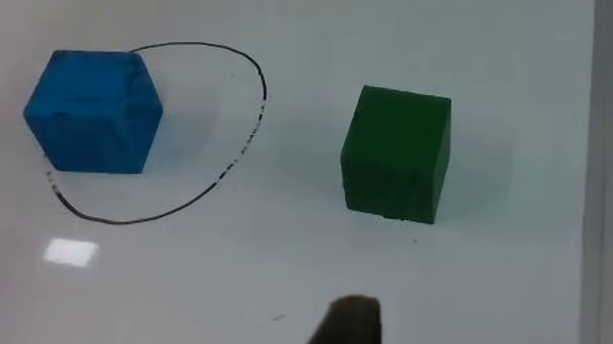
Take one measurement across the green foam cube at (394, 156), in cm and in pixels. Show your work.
Actual size ~ 6.7 cm
Opposite edges: (385, 216), (405, 91)
Size in pixels = sqrt((405 - 385)**2 + (216 - 91)**2) = 127 px
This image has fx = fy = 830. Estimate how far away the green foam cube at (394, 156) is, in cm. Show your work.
Distance from the camera = focal length * actual size / size in pixels = 830 * 6.7 / 127 = 43.8 cm
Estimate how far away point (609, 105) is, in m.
0.490
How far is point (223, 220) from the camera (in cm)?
44.3
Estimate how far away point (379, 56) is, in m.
0.523
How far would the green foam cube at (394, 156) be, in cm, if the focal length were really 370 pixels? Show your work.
Distance from the camera = focal length * actual size / size in pixels = 370 * 6.7 / 127 = 19.5 cm
